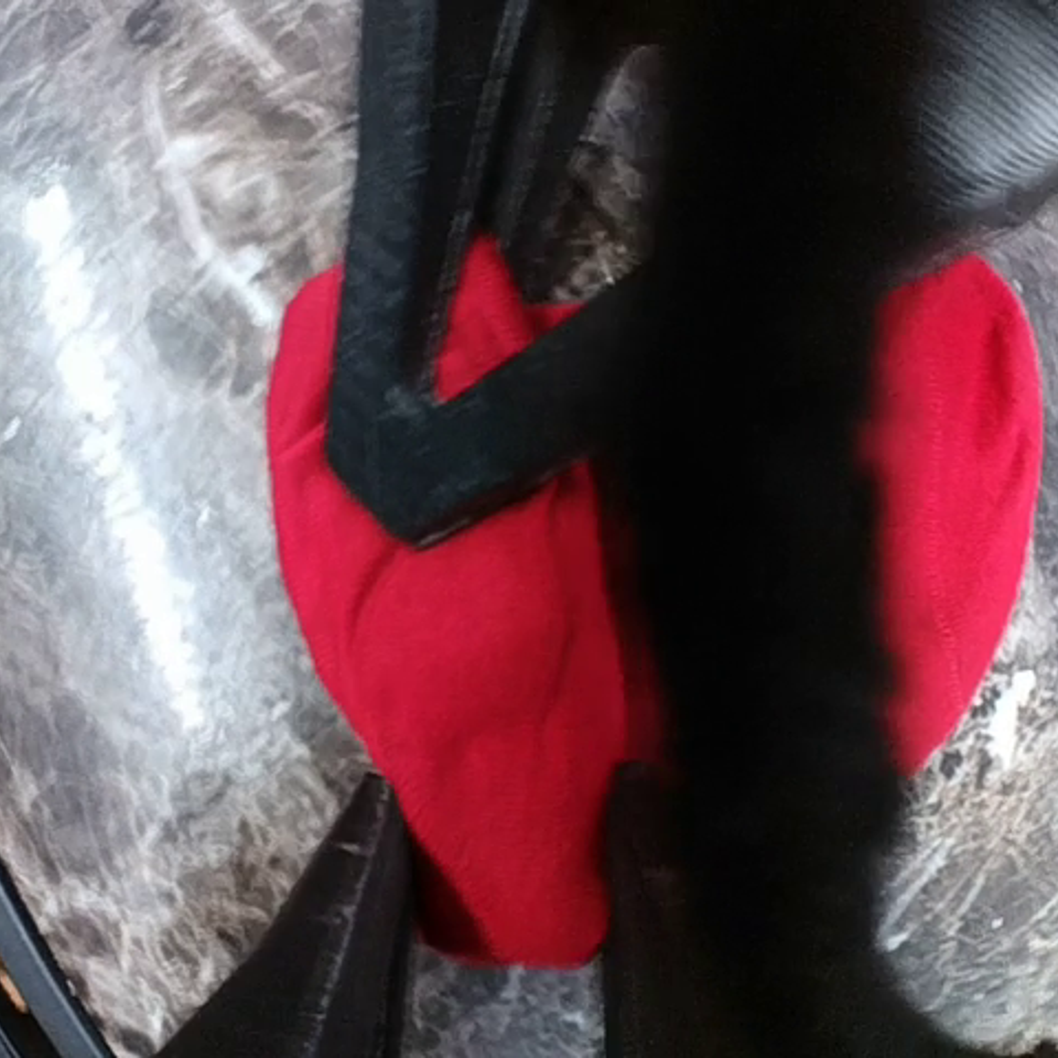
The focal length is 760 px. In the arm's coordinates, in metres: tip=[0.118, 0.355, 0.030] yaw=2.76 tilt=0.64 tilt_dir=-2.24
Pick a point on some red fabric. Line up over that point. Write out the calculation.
Red fabric: at (481, 660)
Spot straight below the gripper: (506, 800)
Offset right in the picture ≈ -0.004 m
Offset up in the picture ≈ 0.017 m
Picture right, in the arm's axes = (cos(yaw), sin(yaw)) = (cos(2.76), sin(2.76)) = (-0.928, 0.372)
Picture up, in the arm's axes = (-sin(yaw), cos(yaw)) = (-0.372, -0.928)
Move = offset right × picture right + offset up × picture up = -0.004 × (-0.928, 0.372) + 0.017 × (-0.372, -0.928) = (-0.003, -0.017) m
New position = tip + move = (0.118, 0.355) + (-0.003, -0.017) = (0.115, 0.338) m
Length of the move = √((-0.003)² + (-0.017)²) = 0.017 m
Lined up to begin with (within 0.02 m)? 0.017 < 0.02, so yes
